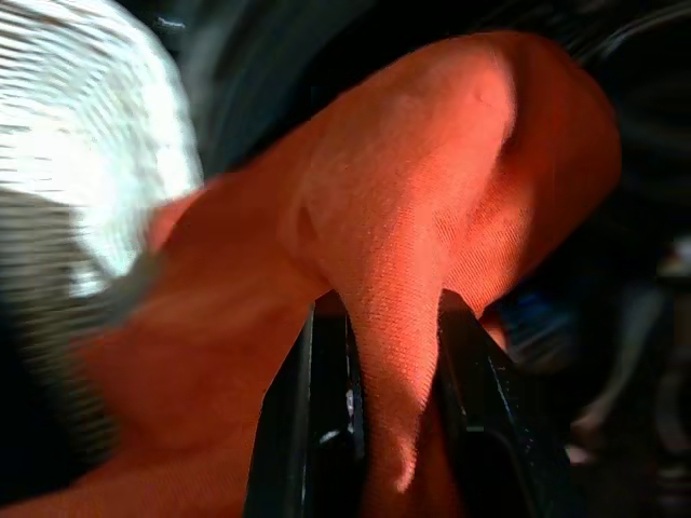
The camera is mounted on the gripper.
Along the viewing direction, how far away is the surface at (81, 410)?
16.7 centimetres

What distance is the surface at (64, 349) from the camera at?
16.9 centimetres

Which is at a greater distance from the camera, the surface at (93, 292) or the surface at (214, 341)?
the surface at (93, 292)

